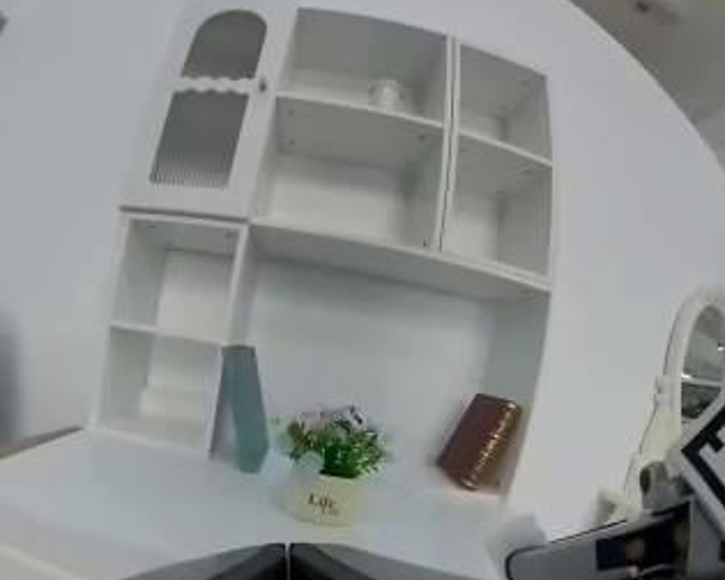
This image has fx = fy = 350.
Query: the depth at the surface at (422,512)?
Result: That's 572 millimeters.
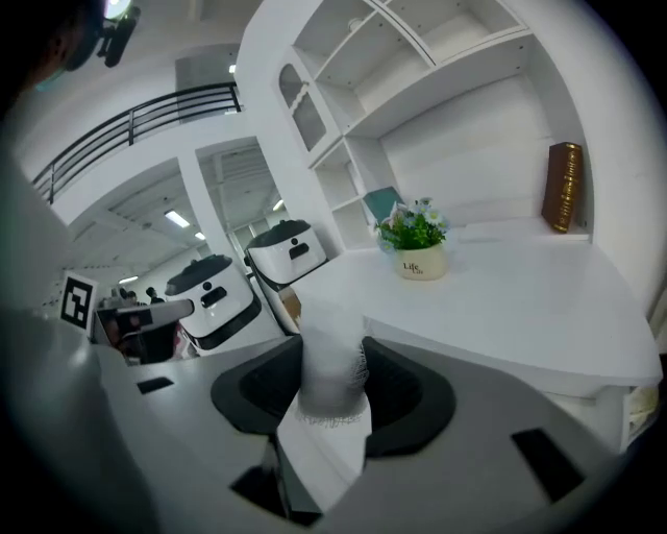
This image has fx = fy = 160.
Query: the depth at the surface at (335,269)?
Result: That's 687 millimeters.
